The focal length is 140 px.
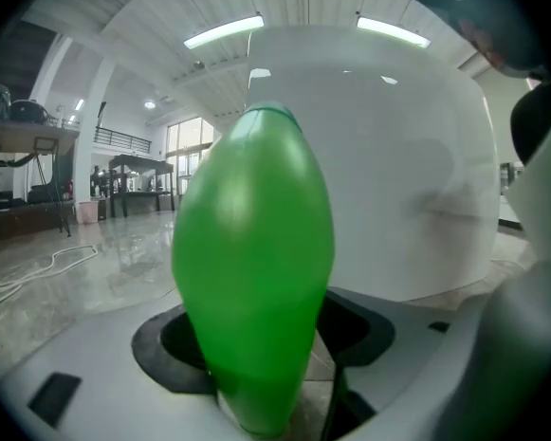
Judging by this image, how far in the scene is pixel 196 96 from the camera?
266.1 centimetres

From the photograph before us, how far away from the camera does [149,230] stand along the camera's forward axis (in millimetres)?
774

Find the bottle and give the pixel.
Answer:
(251,259)

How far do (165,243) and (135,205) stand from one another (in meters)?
2.194

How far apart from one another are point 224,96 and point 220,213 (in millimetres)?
4425

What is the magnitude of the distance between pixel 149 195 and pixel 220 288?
9.632ft

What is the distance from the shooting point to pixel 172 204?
225.1 cm

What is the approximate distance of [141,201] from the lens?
6.256 ft

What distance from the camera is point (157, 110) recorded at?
4958mm

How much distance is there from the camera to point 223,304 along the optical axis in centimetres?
7.7

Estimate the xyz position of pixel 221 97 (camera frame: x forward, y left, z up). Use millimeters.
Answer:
(2893, 1372, 3219)

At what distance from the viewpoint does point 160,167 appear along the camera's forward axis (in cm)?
191.6

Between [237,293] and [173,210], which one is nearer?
[237,293]

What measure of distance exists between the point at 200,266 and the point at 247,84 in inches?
161.45

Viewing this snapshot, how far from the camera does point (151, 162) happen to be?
170.6 centimetres

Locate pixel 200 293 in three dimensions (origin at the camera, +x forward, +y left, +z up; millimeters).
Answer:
(78, 47, -46)
